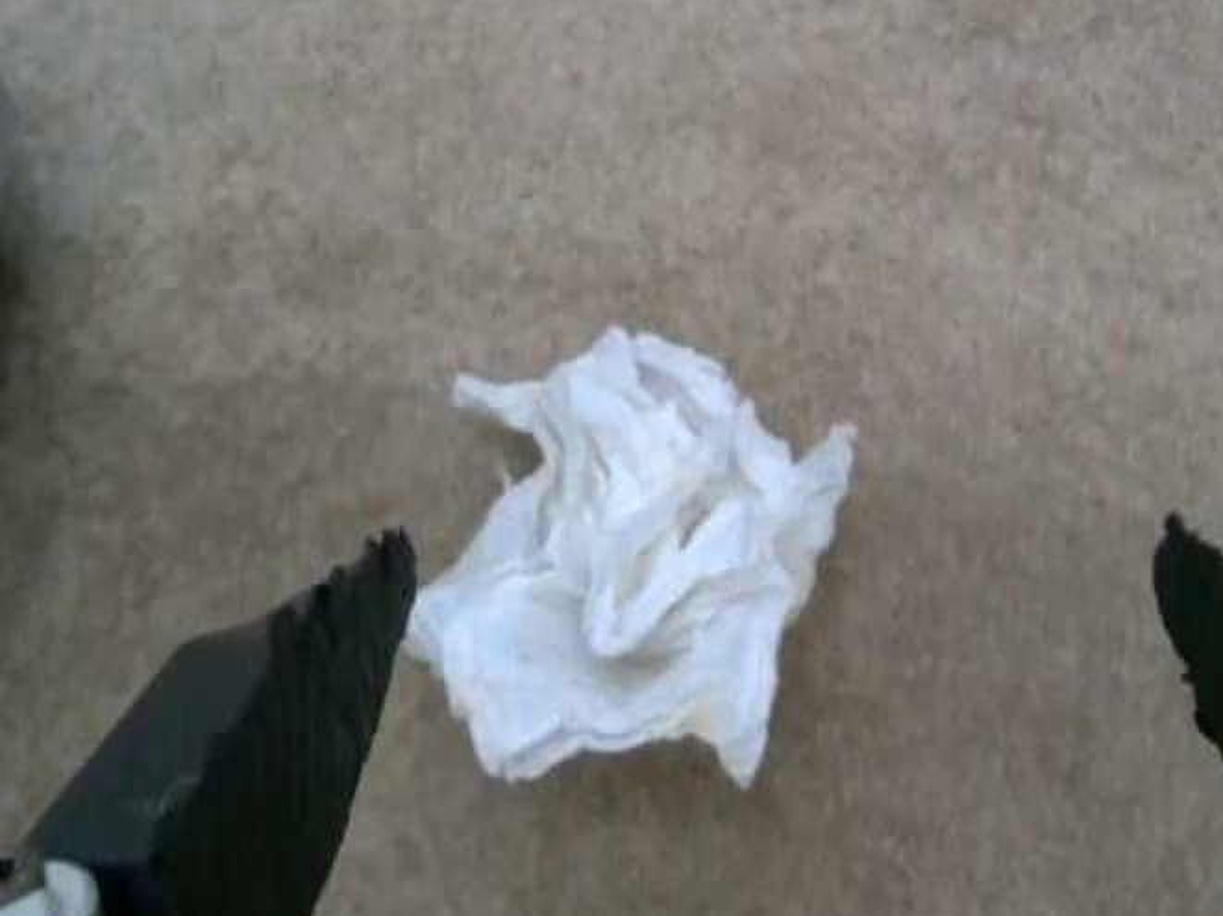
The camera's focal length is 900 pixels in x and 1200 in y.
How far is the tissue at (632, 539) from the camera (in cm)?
19.6
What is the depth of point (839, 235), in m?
0.27
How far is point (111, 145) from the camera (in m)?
0.33
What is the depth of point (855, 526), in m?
0.23
